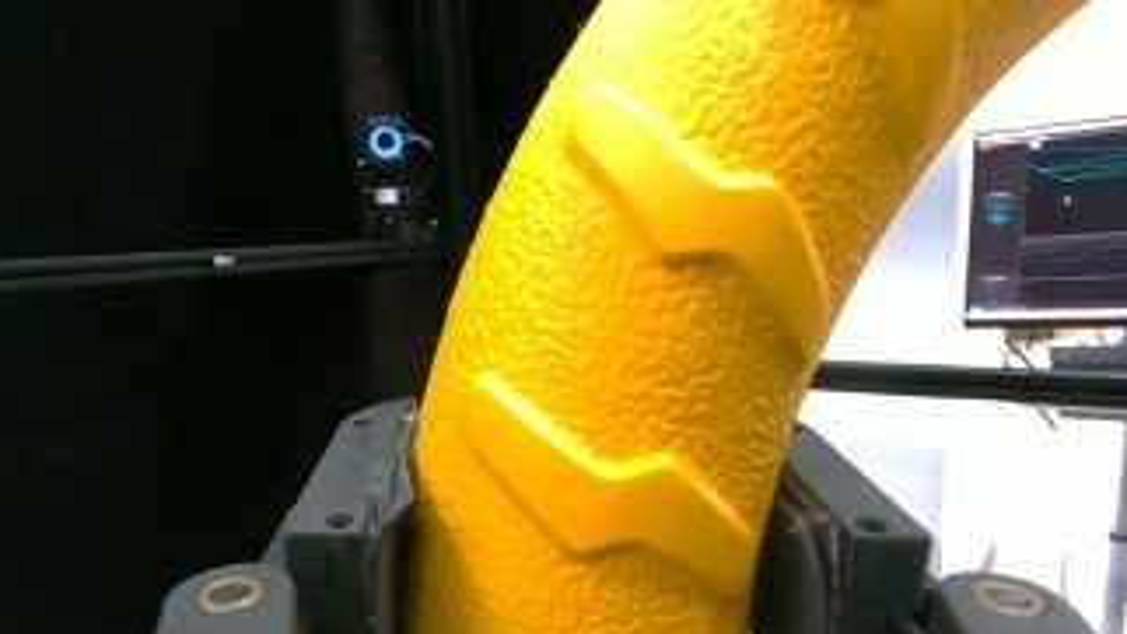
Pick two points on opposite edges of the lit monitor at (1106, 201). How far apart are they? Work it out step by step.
True span ~ 31.8 cm
Edges: (1104, 125), (1111, 311)
Span in pixels = sqrt((1111 - 1104)**2 + (311 - 125)**2) = 186 px
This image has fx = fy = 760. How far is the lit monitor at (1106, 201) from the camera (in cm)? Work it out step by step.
Distance from the camera = focal length * true span / span in pixels = 760 * 31.8 / 186 = 129.9 cm
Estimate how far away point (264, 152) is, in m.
1.303
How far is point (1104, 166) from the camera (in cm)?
130.1
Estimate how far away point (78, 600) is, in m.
1.188
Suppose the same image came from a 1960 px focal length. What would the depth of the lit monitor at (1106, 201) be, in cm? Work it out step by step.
Distance from the camera = focal length * true span / span in pixels = 1960 * 31.8 / 186 = 335.1 cm
